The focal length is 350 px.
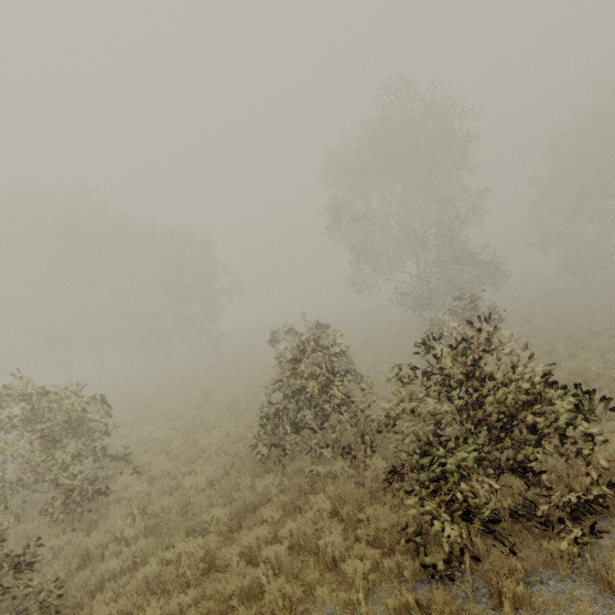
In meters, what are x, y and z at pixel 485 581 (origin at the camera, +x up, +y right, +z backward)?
(-4.03, 2.61, -5.06)

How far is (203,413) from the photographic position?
1424 centimetres

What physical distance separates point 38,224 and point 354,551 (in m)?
33.1

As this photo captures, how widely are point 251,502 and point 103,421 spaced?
5364 millimetres

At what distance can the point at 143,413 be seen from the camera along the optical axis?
15933 mm

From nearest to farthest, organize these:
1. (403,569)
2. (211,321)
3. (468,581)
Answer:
(468,581), (403,569), (211,321)

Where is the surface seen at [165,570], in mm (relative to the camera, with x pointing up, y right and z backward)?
(-4629, -2486, -6140)

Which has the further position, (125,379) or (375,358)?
(125,379)

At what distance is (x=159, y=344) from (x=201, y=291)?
612 centimetres

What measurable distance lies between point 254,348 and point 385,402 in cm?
2410

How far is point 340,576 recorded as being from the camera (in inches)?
227

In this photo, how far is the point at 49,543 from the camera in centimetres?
715

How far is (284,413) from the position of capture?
931 cm

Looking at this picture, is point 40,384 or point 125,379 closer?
point 125,379

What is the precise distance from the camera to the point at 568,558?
485 centimetres

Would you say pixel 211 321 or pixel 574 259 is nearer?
pixel 211 321

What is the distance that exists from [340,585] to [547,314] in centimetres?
2541

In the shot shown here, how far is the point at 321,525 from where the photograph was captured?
6552 mm

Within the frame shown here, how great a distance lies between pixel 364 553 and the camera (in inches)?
232

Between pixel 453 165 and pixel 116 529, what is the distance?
27.2 meters

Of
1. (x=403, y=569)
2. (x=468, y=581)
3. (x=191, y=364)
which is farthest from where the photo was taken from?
(x=191, y=364)

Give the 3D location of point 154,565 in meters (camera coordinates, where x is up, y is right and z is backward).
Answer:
(-4.51, -2.66, -6.09)
